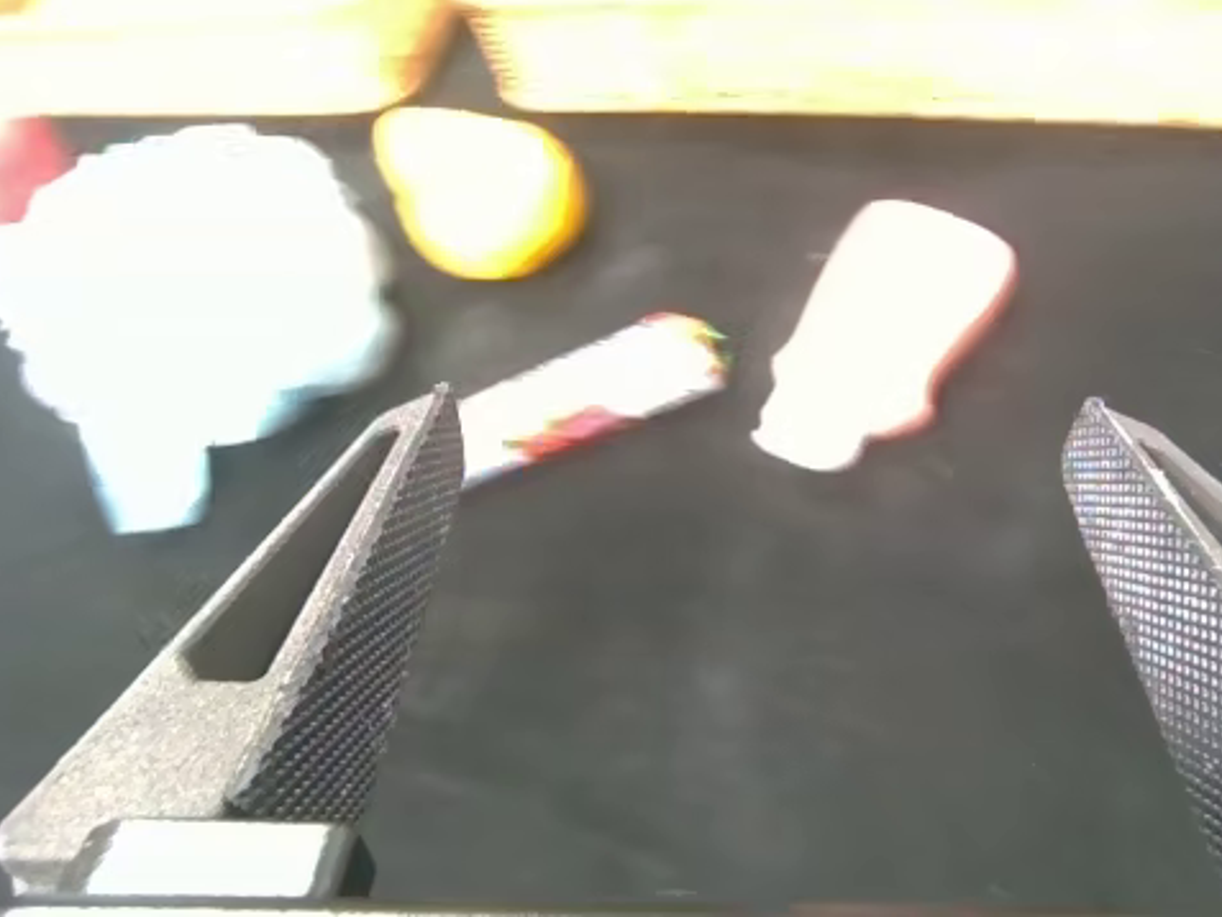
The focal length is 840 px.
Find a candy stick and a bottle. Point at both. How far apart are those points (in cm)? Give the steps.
Candy stick: pixel (593, 400), depth ≈ 34.1 cm
Bottle: pixel (895, 329), depth ≈ 31.1 cm
Offset in the image plane ≈ 11.9 cm
Depth offset = 34.1 - 31.1 = 3.0 cm
Distance = sqrt(offset in the image plane^2 + depth offset^2) = sqrt(11.9^2 + 3.0^2) = 12.3 cm
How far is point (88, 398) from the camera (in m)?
0.344
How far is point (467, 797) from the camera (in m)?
0.281
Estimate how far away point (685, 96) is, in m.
0.421
